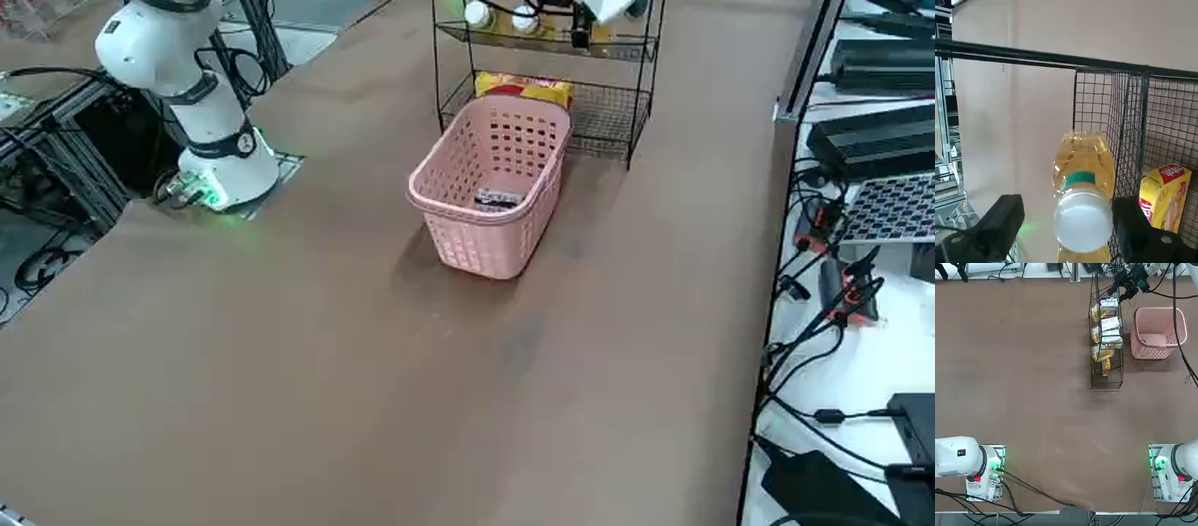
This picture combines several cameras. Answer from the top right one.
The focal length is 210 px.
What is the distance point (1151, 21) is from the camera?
1.144ft

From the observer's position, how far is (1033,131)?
0.699 meters

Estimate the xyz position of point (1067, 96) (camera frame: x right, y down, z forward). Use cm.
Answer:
(0.3, -8.9, 54.6)

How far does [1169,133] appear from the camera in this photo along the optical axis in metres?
0.349

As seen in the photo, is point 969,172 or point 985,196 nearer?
point 985,196

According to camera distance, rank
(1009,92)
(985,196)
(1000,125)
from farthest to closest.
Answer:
(985,196)
(1000,125)
(1009,92)

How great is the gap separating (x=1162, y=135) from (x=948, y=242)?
1.140 feet

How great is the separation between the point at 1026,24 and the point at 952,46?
0.636 m

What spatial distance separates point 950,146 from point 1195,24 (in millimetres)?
2171

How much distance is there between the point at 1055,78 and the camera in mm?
575

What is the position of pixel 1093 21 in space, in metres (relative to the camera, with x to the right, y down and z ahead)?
(0.058, -0.233, 0.447)

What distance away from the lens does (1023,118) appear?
0.741 m

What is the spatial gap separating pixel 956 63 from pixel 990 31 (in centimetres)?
54.5

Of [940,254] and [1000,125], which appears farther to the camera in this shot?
[1000,125]

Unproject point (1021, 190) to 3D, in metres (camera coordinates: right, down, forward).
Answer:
(-0.172, 0.226, 0.827)

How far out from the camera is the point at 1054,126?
1.989 ft

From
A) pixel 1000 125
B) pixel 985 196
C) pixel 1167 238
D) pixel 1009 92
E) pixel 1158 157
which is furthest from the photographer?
pixel 985 196

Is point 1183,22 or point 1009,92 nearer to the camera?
point 1183,22

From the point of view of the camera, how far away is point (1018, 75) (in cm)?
72.9

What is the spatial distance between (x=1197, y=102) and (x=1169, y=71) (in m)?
0.218

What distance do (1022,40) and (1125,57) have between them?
1.323ft

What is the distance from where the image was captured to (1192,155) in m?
0.322

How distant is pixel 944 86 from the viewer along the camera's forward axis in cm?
188.5
